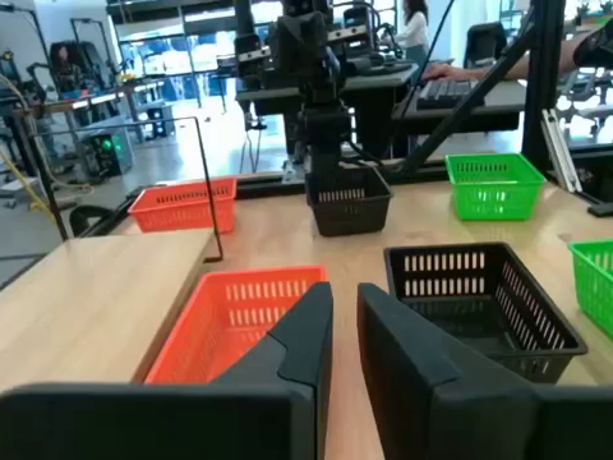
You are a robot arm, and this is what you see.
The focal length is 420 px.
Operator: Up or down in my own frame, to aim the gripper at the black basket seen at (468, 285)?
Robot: Down
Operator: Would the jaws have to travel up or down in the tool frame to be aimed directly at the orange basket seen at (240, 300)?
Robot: Down
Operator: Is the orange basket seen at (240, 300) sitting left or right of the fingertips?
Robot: Left
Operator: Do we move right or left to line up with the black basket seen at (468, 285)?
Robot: Right
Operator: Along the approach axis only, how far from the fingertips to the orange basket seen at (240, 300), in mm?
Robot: 255mm
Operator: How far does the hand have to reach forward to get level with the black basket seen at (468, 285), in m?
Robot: 0.277m
